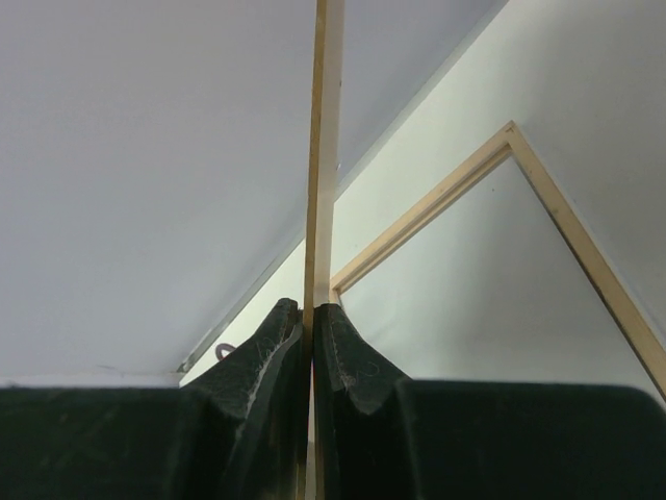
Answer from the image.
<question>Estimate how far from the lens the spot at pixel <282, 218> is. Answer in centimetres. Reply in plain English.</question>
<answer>From where the picture was taken, the spot at pixel <282, 218> is about 76.2 centimetres away.</answer>
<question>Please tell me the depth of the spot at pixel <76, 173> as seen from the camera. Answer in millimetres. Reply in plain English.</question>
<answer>In this image, the depth of the spot at pixel <76, 173> is roughly 568 millimetres.</answer>
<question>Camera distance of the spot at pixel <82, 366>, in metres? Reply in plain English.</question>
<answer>Relative to the camera, the spot at pixel <82, 366> sits at a depth of 0.974 metres.</answer>
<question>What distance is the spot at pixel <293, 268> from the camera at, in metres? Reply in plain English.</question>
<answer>The estimated depth of the spot at pixel <293, 268> from the camera is 0.778 metres.</answer>
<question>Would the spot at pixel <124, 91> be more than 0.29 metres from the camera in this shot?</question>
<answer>yes</answer>
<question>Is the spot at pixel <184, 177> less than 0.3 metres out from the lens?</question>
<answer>no</answer>
